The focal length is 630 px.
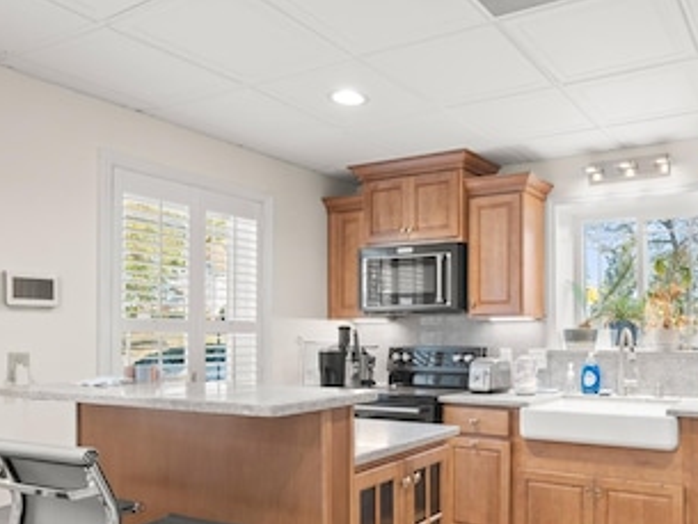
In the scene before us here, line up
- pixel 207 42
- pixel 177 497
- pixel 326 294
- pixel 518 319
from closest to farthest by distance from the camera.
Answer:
pixel 177 497, pixel 207 42, pixel 518 319, pixel 326 294

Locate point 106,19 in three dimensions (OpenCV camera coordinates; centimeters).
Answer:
(-87, -91, 279)

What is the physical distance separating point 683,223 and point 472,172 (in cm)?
143

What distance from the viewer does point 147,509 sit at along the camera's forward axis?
7.59 feet

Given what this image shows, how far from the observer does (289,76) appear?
317 centimetres

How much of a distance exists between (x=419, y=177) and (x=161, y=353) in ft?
6.37

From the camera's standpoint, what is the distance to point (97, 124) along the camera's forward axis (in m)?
3.73

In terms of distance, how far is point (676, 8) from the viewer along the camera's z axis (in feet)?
7.15

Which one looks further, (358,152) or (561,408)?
(358,152)

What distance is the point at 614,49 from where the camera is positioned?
2558 millimetres

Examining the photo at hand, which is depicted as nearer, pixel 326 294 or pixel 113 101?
pixel 113 101

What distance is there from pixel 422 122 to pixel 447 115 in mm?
193

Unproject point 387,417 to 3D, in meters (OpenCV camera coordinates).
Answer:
(0.27, 1.02, 4.08)

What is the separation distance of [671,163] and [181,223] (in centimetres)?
302

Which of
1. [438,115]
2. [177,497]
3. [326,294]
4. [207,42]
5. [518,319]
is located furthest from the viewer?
[326,294]

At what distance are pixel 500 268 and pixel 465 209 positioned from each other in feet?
1.53

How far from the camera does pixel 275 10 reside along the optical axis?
2552 mm

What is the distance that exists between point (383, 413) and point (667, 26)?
9.25 ft

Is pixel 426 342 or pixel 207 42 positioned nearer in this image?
pixel 207 42

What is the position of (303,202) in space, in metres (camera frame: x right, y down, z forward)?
(-0.28, -0.42, 4.88)

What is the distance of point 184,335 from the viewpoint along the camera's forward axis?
407cm

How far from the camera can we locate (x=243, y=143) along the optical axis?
437 cm

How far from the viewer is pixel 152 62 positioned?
125 inches
